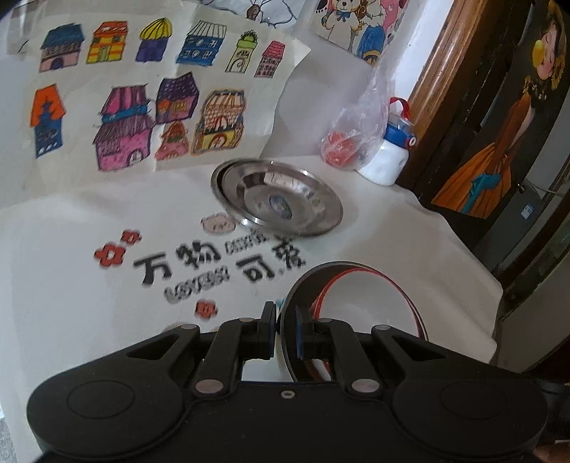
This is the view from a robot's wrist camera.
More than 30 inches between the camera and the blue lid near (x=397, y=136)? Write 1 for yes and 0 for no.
0
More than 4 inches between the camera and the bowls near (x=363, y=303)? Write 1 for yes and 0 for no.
1
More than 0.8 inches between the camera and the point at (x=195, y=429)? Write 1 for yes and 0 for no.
1
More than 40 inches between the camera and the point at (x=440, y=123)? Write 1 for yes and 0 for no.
0
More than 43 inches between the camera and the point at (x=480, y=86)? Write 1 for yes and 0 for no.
0
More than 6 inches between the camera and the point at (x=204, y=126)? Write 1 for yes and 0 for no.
1
